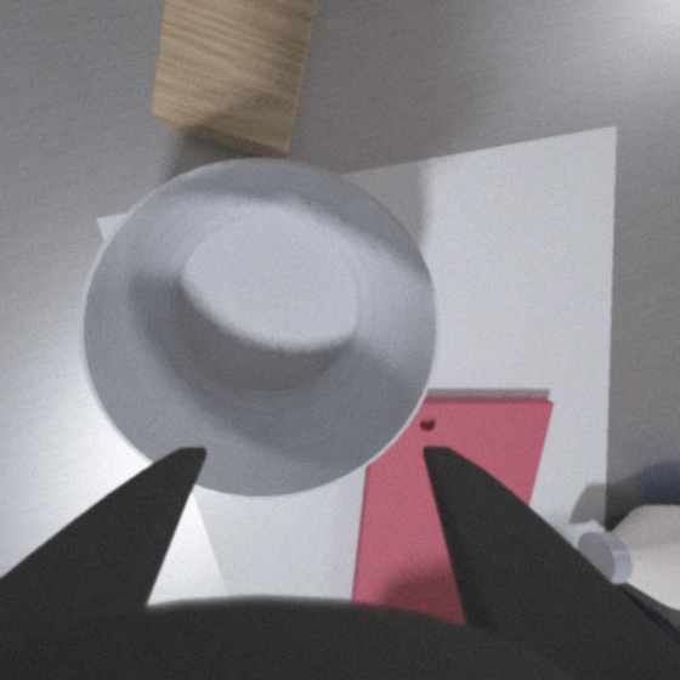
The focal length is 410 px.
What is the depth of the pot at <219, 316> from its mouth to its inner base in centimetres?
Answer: 6.9
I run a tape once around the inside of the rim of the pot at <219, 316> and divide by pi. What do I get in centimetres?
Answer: 12.3
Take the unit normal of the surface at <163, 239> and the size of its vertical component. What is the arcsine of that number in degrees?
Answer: 16
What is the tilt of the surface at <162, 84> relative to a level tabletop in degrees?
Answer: 2
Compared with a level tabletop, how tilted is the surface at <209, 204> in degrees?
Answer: 73
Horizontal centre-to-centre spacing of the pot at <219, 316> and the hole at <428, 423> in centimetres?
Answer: 11.3
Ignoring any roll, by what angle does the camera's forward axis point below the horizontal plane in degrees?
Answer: 71
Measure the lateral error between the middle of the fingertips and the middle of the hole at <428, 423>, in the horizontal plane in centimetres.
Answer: 9.9
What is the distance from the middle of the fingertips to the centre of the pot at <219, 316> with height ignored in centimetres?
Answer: 1.5
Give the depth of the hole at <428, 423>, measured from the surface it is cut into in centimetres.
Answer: 0.6
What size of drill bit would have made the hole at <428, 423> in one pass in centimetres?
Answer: 1.0
